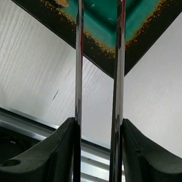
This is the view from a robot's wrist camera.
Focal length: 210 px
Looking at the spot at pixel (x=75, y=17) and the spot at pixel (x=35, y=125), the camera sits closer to the spot at pixel (x=75, y=17).
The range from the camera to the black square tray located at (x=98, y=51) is 260 millimeters.
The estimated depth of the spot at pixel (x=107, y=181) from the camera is 356 millimeters.
